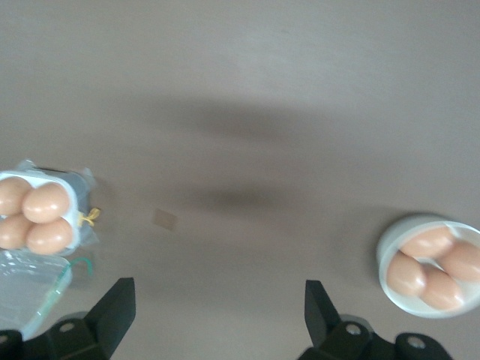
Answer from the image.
### Along the gripper's axis, how far is the bowl at (x=386, y=251) ahead of the jaws in millimeters?
155 mm

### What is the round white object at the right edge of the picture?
A white bowl.

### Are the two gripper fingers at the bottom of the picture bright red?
No, they are black.

### Would you say the box at (x=76, y=225) is left or right of the gripper?
left

### Estimate the left/right move needed to align the gripper with the bowl at (x=386, y=251). (in millimeters)
175 mm to the right

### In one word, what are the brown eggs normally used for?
Eating

